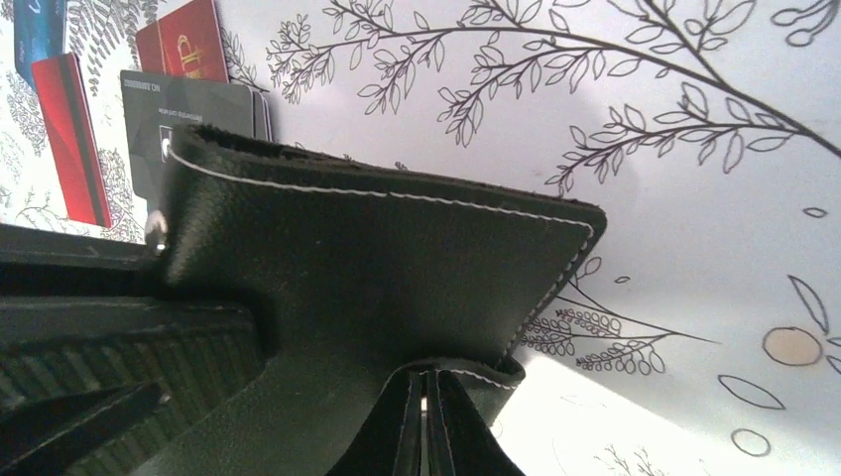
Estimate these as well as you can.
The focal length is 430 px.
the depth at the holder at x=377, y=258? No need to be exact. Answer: 71 mm
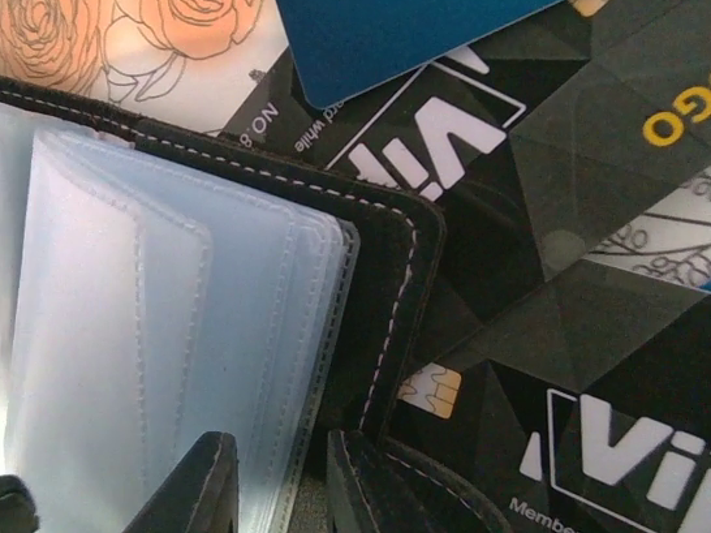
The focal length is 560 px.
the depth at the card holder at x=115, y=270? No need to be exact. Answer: 103 mm
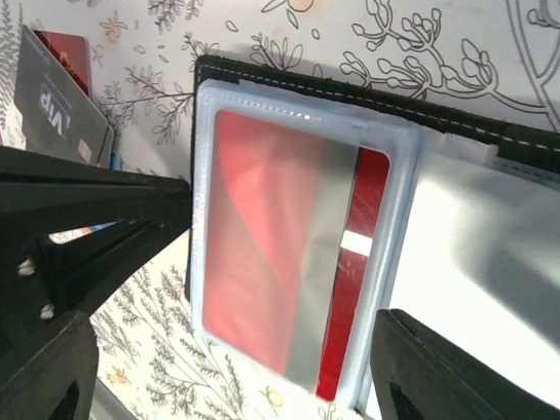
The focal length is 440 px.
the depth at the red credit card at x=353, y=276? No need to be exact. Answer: 122 mm
